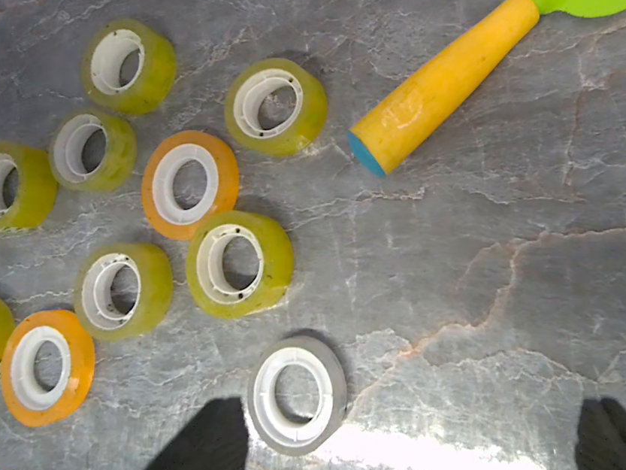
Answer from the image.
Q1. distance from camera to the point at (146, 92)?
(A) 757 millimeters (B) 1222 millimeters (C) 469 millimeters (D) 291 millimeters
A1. D

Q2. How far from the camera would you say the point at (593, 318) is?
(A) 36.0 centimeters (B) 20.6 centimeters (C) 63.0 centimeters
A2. B

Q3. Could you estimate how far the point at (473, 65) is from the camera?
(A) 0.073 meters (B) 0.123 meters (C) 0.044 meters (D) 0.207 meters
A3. D

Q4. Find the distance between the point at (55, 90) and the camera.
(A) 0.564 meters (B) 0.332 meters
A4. B

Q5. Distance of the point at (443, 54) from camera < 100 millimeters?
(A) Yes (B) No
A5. B

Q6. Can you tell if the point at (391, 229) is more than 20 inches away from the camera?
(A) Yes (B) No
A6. B

